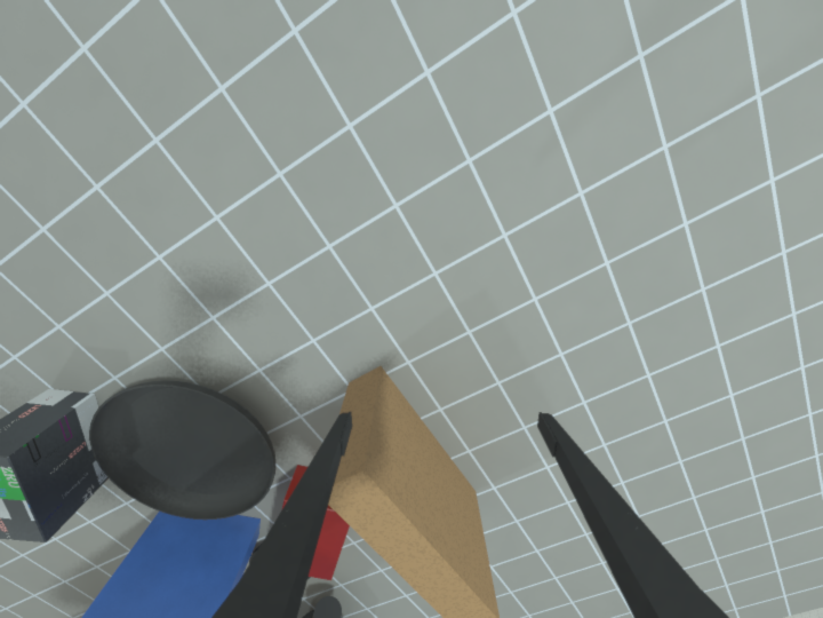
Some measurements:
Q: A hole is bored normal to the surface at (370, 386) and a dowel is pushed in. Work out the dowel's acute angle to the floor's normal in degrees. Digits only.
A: 90
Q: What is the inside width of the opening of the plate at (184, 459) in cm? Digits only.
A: 15.5
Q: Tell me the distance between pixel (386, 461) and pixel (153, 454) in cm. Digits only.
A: 25.5
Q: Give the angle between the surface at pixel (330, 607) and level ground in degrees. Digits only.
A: 90
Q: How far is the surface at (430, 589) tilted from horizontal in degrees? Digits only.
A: 0
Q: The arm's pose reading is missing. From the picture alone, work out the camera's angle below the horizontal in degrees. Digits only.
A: 67
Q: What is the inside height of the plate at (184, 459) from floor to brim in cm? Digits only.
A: 1.6
